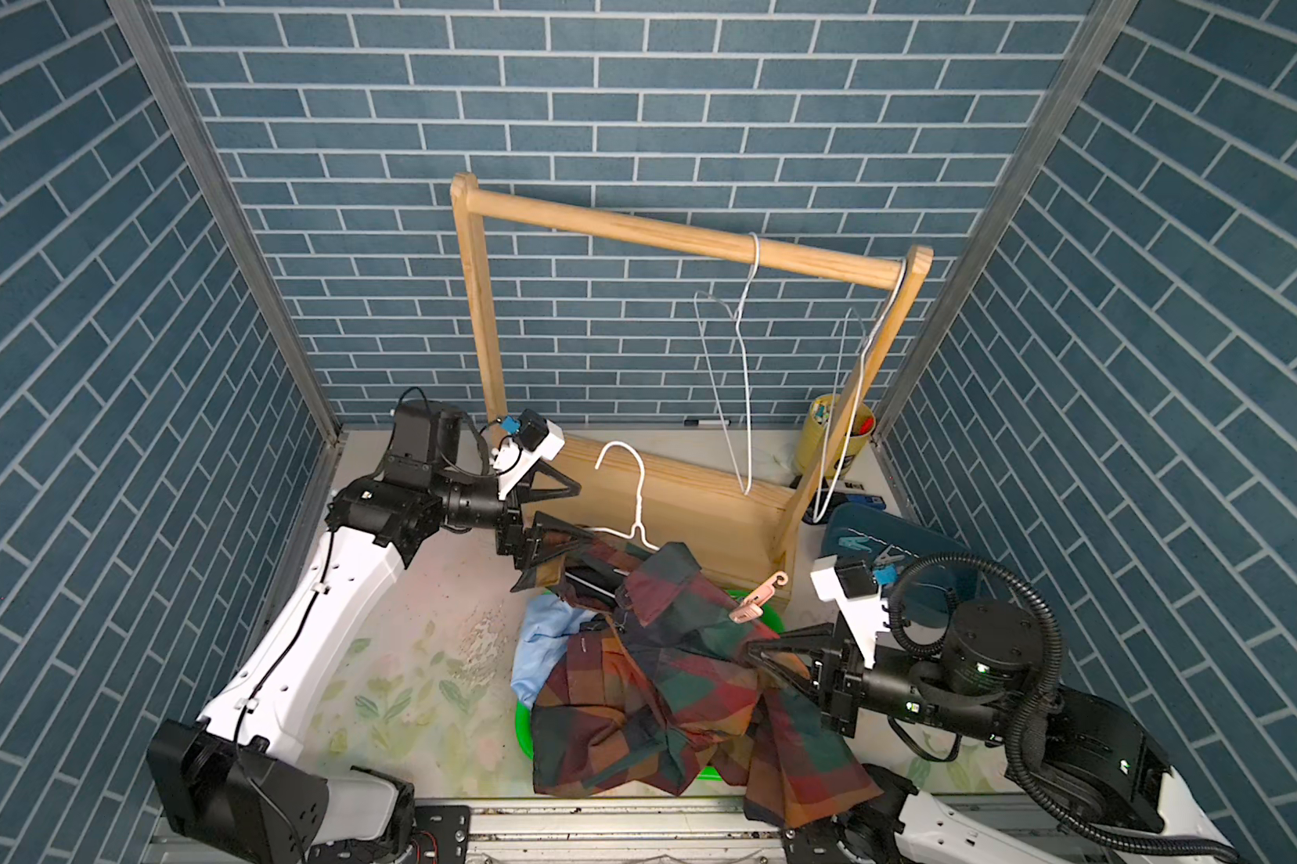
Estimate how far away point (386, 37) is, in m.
0.739
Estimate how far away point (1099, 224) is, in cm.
74.0
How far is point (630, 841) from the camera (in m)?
0.765
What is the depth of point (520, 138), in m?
0.833
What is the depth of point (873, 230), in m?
0.938
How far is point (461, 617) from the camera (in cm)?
95.8
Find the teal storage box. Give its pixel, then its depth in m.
(956, 562), 0.985 m
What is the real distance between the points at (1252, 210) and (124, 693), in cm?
134.7
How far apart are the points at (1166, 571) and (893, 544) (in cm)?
40.2
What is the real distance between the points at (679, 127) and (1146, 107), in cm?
55.0
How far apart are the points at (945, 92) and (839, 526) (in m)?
0.664
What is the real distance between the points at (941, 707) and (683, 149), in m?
0.778
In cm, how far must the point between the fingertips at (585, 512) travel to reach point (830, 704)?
30.6
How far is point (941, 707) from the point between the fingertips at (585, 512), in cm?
37.3
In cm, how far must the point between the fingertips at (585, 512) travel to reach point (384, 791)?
37.7
